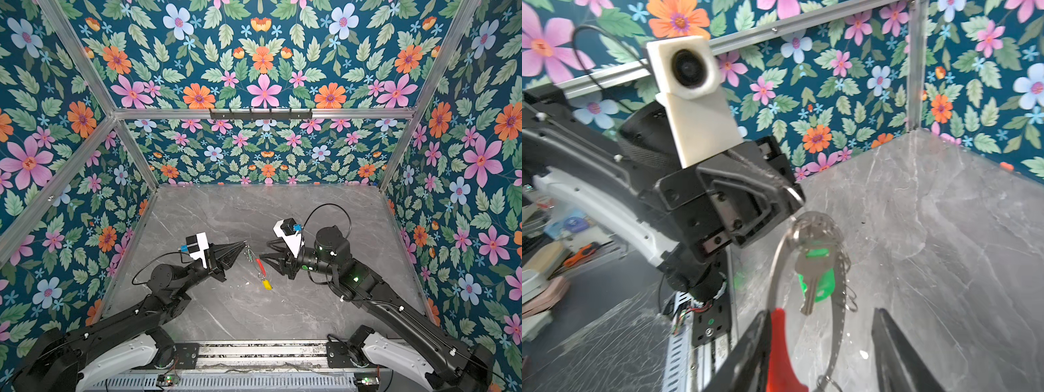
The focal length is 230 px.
Input: Hey, which is nearer the camera, the point at (634, 120) or the red sleeve @ (781, 356)?
Output: red sleeve @ (781, 356)
Input: Determine whether the point at (567, 75) is positioned at a distance of less than 970 mm from the camera. Yes or no?
Output: Yes.
Input: Does the point at (575, 341) or the point at (872, 75) sit farther from the camera?
Output: point at (872, 75)
Input: Looking at this photo, what's the depth of the point at (605, 156)? Report lengths in millimetres. Just the number.
Output: 303
Input: Report the depth value at the point at (880, 164). Report lengths in millimetres. Just the number.
Output: 661
Input: How far into the scene is the point at (1011, 142), counting from the camera? Report lengths in millimetres. Just the number.
Output: 481
Input: Let me check the distance from the point at (872, 75) to the red sleeve @ (781, 356). Report lengths in millimetres. Just the number.
Output: 794
